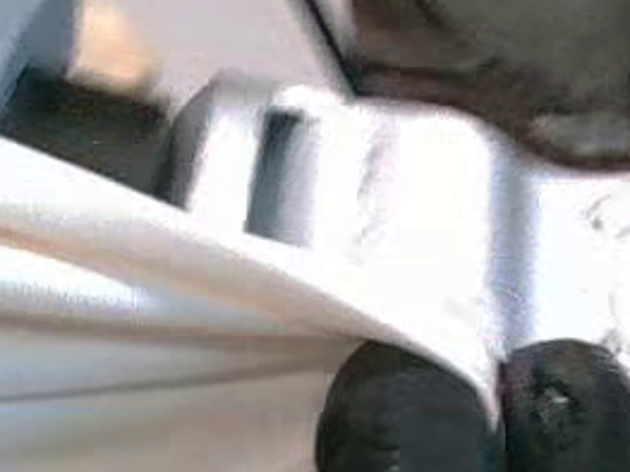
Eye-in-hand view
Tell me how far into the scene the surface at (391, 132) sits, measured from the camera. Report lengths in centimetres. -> about 12.9 cm
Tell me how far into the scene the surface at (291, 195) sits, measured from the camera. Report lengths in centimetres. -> about 12.5 cm
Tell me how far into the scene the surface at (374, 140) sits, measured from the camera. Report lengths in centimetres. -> about 12.8 cm
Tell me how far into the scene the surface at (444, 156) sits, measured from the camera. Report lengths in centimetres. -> about 12.6 cm
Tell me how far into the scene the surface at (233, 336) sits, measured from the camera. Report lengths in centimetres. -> about 9.7 cm
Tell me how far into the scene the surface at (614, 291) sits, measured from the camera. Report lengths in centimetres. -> about 14.8 cm
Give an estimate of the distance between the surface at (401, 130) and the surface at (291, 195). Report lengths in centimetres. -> about 1.7 cm
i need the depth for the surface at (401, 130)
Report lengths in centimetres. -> about 12.9 cm
